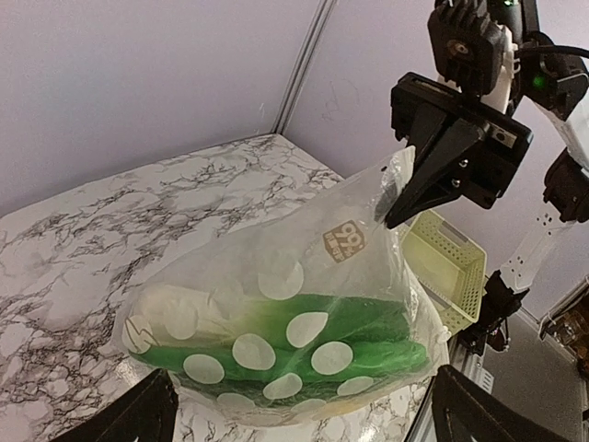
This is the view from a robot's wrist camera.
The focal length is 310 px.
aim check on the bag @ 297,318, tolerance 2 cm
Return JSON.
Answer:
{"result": false}
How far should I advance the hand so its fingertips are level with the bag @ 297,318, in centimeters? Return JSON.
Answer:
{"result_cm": 7.2}
